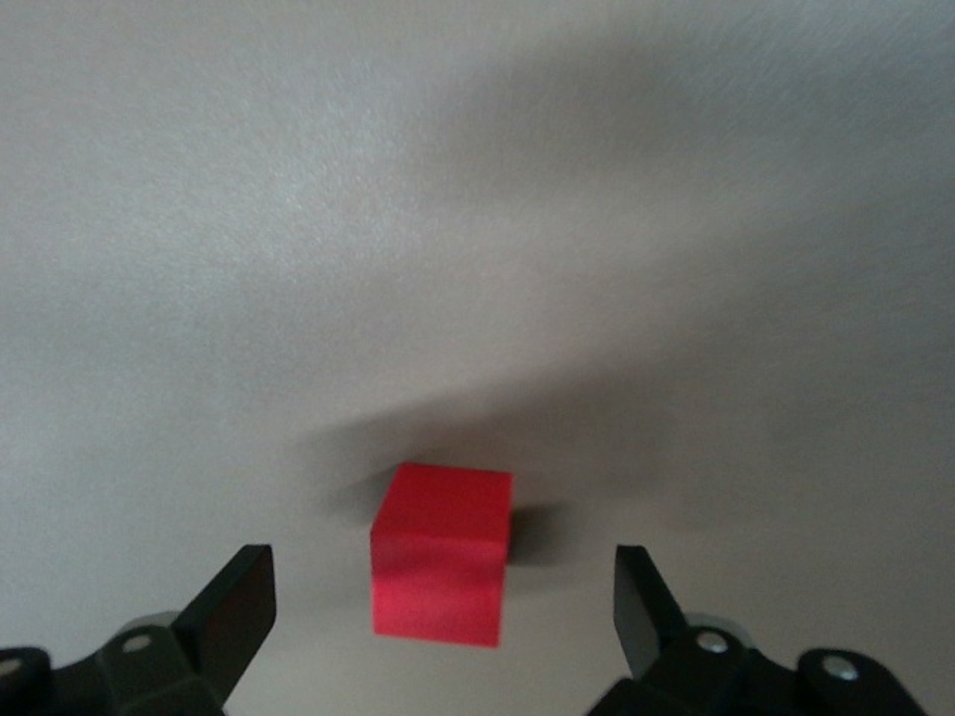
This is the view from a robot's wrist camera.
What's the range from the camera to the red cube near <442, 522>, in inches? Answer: 5.9in
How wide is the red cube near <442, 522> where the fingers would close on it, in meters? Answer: 0.034m
